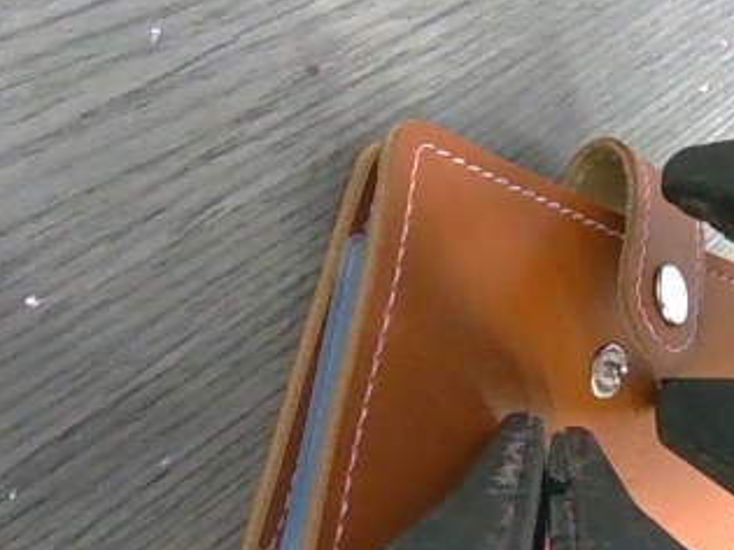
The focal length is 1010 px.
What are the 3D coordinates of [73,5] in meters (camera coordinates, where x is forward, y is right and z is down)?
(0.115, -0.030, -0.028)

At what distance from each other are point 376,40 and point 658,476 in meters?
0.085

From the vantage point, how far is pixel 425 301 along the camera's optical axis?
13.4cm

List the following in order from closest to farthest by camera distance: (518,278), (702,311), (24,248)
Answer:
(24,248) → (518,278) → (702,311)

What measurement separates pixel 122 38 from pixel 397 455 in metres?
0.060

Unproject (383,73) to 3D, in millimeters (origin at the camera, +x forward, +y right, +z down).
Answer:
(143, 3, -28)

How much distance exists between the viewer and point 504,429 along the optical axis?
0.135 metres

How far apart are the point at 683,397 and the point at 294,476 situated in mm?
60

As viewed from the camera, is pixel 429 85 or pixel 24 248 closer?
pixel 24 248

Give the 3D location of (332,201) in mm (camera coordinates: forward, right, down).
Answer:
(140, -4, -10)

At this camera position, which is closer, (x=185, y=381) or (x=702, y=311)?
(x=185, y=381)

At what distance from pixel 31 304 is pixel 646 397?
9.5cm

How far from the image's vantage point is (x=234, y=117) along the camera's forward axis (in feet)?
0.422

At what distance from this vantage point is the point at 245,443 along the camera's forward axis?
135 mm

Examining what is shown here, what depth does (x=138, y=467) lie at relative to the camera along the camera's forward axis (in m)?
0.125

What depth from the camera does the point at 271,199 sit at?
0.438ft

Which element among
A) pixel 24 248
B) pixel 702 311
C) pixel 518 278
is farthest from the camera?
pixel 702 311

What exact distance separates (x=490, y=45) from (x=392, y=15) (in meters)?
0.020

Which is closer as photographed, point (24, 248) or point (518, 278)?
point (24, 248)

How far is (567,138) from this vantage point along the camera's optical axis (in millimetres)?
170

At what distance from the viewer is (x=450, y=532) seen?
9.6 centimetres

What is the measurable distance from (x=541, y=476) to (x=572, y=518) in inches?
0.95

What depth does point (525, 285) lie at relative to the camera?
0.145 meters
